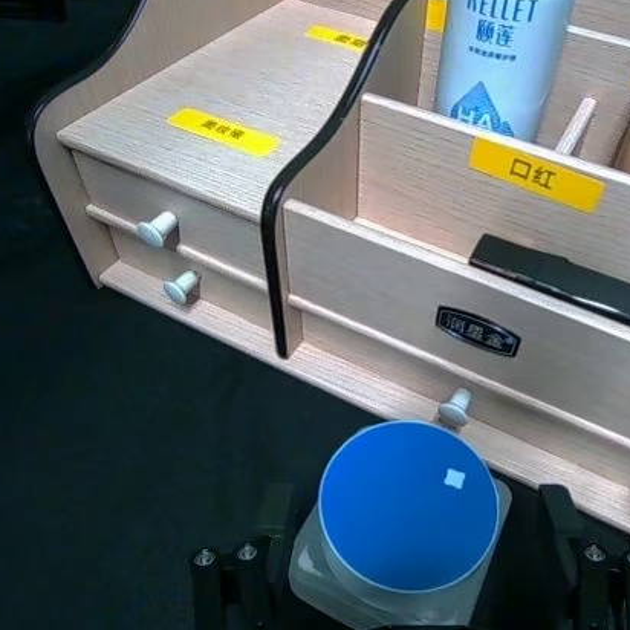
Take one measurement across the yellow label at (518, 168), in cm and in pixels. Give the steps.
True span ≈ 5.0 cm
Opposite edges: (472, 151), (600, 200)
Span in the image = √((600 - 472)² + (200 - 151)²) = 137 px
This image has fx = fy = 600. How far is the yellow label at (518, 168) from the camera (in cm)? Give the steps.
Distance from the camera = focal length × true span / span in the image = 600 × 5.0 / 137 = 21.9 cm
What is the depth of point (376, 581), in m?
0.159
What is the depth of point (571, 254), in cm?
23.5
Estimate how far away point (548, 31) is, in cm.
20.3
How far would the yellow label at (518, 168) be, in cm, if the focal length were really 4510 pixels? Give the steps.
Distance from the camera = focal length × true span / span in the image = 4510 × 5.0 / 137 = 164.6 cm
